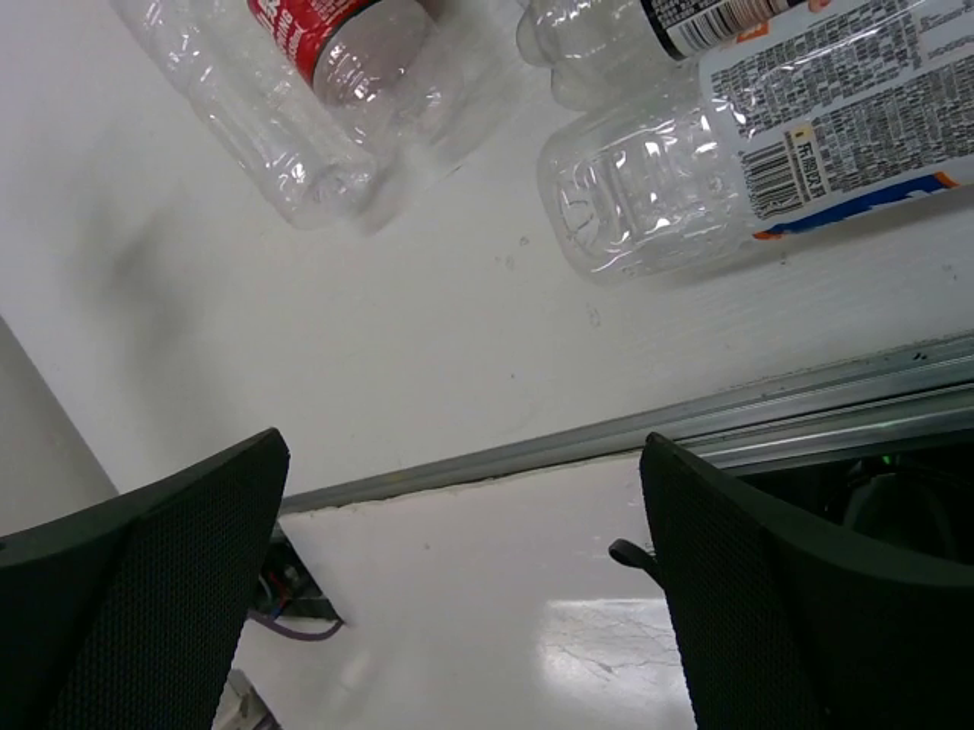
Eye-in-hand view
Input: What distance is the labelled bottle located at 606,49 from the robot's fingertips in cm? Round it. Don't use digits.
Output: fourteen centimetres
